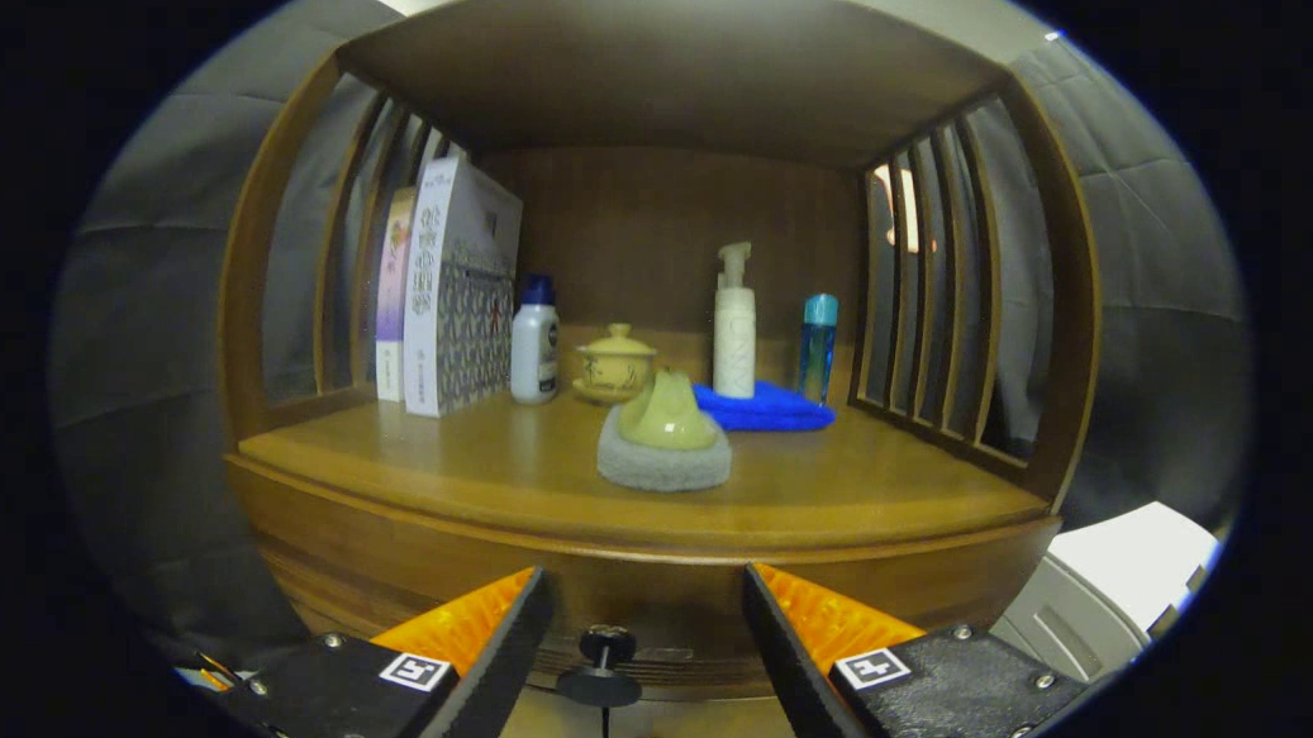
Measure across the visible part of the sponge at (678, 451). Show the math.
Real size ≈ 7.3 cm
Edge pixels: (599, 444), (730, 457)
Apparent size = sqrt((730 - 599)^2 + (457 - 444)^2) = 132 px
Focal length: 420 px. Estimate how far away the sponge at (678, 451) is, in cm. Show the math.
Depth = focal length * real size / apparent size = 420 * 7.3 / 132 = 23.2 cm
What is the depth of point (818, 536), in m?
0.17
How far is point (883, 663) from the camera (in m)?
0.06
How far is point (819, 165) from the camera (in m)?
0.43
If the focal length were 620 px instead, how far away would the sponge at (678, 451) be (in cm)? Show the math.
Depth = focal length * real size / apparent size = 620 * 7.3 / 132 = 34.3 cm
